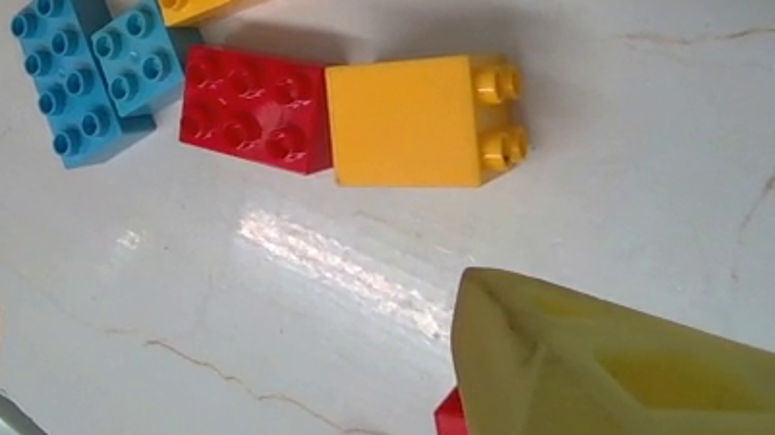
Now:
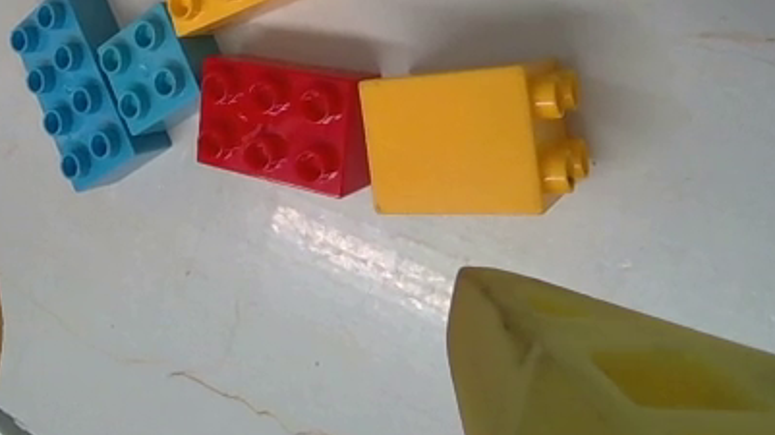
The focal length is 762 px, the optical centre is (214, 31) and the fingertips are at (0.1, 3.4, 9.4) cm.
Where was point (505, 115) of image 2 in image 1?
[451, 99]
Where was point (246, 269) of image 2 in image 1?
[219, 243]
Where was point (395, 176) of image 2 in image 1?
[354, 155]
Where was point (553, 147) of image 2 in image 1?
[492, 129]
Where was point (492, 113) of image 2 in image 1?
[440, 98]
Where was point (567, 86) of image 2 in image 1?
[508, 77]
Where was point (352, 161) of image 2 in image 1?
[318, 142]
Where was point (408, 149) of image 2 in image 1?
[367, 131]
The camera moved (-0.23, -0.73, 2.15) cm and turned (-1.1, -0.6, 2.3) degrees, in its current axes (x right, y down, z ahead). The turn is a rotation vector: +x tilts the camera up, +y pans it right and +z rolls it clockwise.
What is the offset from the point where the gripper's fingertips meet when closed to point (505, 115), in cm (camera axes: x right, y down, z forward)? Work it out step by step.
Same point in image 1: (451, 99)
Lens distortion: small
Corrected for the turn = (451, 99) rotated by (1.1, 0.6, -2.3) degrees = (462, 75)
Shift in x = 462 - 505 = -43 px
Pixels from centre = 462 - 214 = 248 px
Depth = (focal length · move right - pixels from centre · move ahead) / shift = (762 · (-0.23) - 248 · 2.15) / (-43) = (-175.26 - 533.2) / (-43) = -708.46 / (-43) = 16.5 cm
Right of the camera = (x - centre x) · depth / focal length = (505 - 214) · 16.5 / 762 = 6.3 cm
Down from the camera = (y - centre y) · depth / focal length = (115 - 31) · 16.5 / 762 = 1.8 cm
Offset = (right, down, depth) - fingertips = (6.3, 1.8, 16.5) - (0.1, 3.4, 9.4) = (6.2, -1.6, 7.1) cm
Is that point where the fingertips would close? no
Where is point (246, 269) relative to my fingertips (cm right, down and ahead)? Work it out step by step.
Same point in image 1: (219, 243)
Lens distortion: small
Corrected for the turn = (219, 243) rotated by (1.1, 0.6, -2.3) degrees = (235, 227)
Shift in y = 227 - 269 = -42 px
Pixels from centre = 227 - 31 = 196 px
Depth = (focal length · move down - pixels from centre · move ahead) / shift = (762 · (-0.73) - 196 · 2.15) / (-42) = (-556.26 - 421.4) / (-42) = -977.66 / (-42) = 23.3 cm
Right of the camera = (x - centre x) · depth / focal length = (246 - 214) · 23.3 / 762 = 1.0 cm
Down from the camera = (y - centre y) · depth / focal length = (269 - 31) · 23.3 / 762 = 7.3 cm
Offset = (right, down, depth) - fingertips = (1.0, 7.3, 23.3) - (0.1, 3.4, 9.4) = (0.9, 3.9, 13.9) cm
Is that point where the fingertips would close? no
